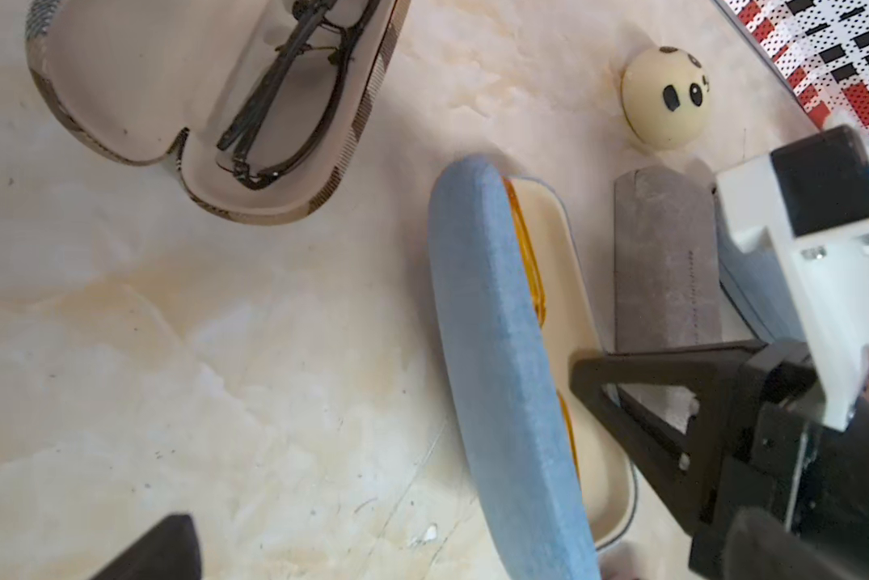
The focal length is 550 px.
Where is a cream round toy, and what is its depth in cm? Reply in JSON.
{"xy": [665, 88], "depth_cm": 36.3}
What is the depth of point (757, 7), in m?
0.59
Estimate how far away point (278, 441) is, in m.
0.20
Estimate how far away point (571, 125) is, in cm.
34.8
